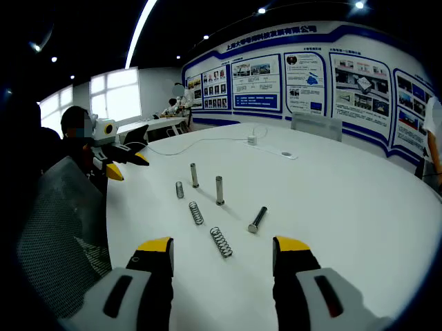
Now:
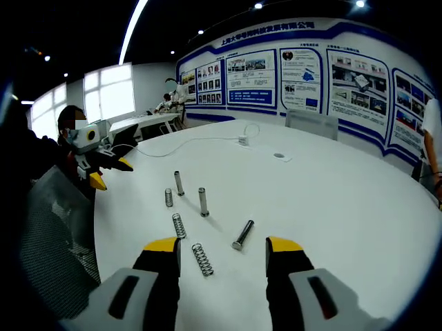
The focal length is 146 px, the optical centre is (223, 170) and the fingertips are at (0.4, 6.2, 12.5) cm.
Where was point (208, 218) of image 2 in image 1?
[224, 206]
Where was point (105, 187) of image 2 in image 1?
[122, 178]
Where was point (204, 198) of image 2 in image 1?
[220, 187]
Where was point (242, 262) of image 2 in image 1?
[257, 244]
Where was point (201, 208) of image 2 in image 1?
[217, 197]
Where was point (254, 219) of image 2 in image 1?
[266, 206]
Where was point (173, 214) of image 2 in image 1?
[189, 203]
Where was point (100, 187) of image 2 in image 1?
[116, 178]
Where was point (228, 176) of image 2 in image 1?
[239, 171]
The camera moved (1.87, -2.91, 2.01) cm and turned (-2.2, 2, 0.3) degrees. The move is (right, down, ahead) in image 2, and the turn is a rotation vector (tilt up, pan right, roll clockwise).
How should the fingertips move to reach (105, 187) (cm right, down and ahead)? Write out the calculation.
Same point in image 1: (122, 178)
Lens distortion: too large to triangulate
Depth by eye ≈ 20.8 cm
Right of the camera ≈ -22.4 cm
Down from the camera ≈ 3.3 cm
Offset = (right, down, depth) - fingertips = (-22.4, 3.3, 20.8) - (0.4, 6.2, 12.5) = (-22.8, -2.9, 8.3) cm
Between the fingers? no
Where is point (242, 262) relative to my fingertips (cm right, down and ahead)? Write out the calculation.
Same point in image 1: (257, 244)
Lens distortion: too large to triangulate
Depth by eye ≈ 17.7 cm
Right of the camera ≈ 2.7 cm
Down from the camera ≈ 13.1 cm
Offset = (right, down, depth) - fingertips = (2.7, 13.1, 17.7) - (0.4, 6.2, 12.5) = (2.3, 6.9, 5.2) cm
Between the fingers? no
